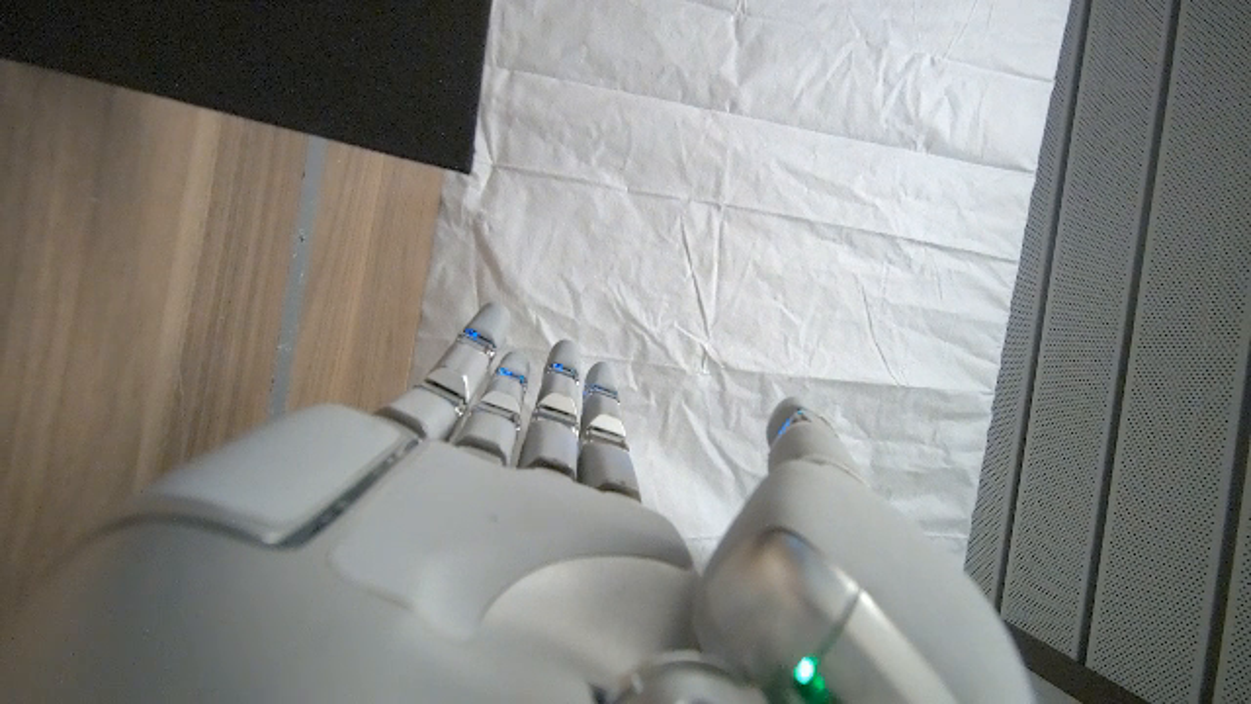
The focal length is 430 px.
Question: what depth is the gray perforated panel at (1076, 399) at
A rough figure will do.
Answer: 118 cm.

